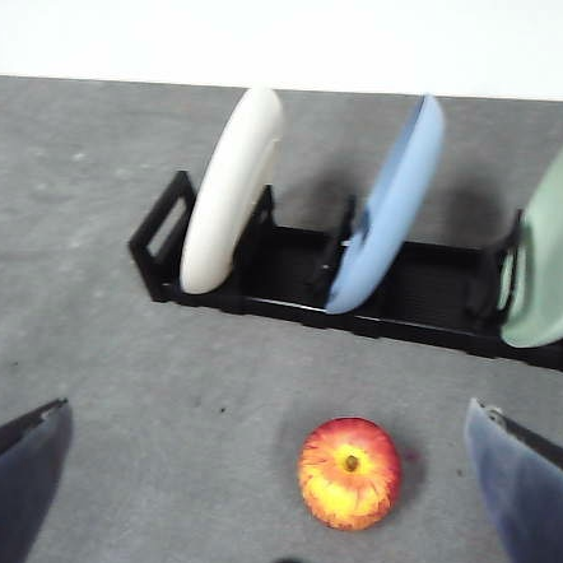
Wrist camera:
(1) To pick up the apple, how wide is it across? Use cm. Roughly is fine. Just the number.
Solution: 7
